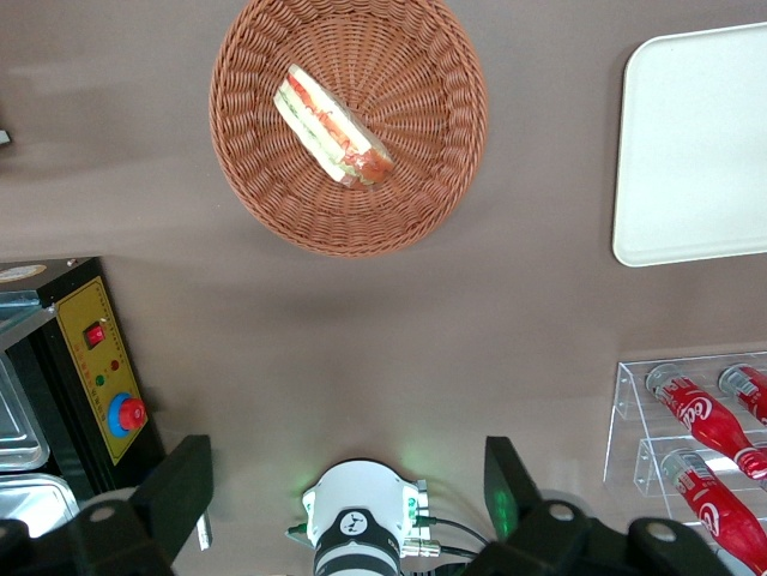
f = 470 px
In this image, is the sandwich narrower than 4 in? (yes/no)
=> yes
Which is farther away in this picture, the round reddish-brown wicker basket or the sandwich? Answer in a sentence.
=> That's the round reddish-brown wicker basket.
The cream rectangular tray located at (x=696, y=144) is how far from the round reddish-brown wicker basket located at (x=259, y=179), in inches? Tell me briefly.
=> Estimated: 20.4 in.
